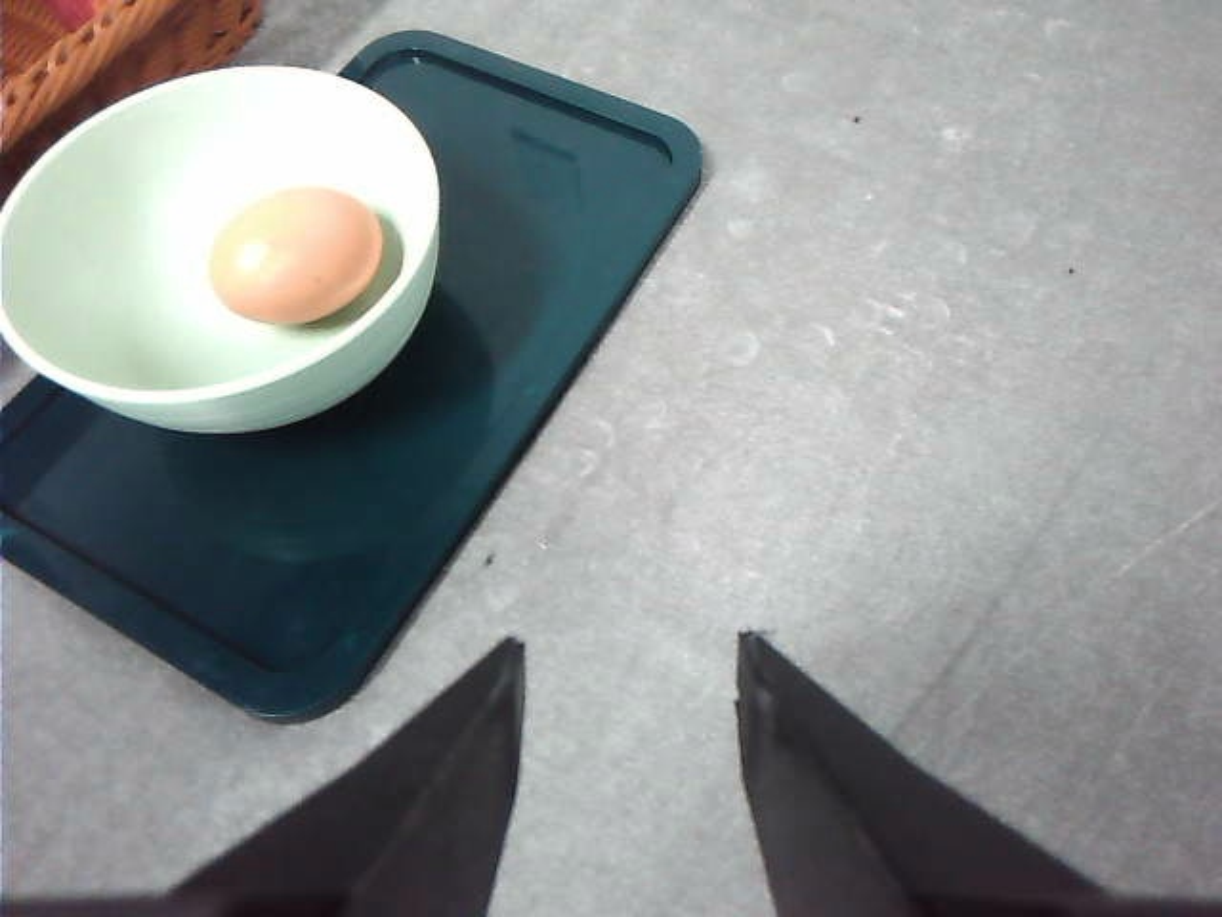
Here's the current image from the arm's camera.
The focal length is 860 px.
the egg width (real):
2.3 in
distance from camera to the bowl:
11.0 in
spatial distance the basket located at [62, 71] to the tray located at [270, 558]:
6.8 in
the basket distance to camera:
11.0 in
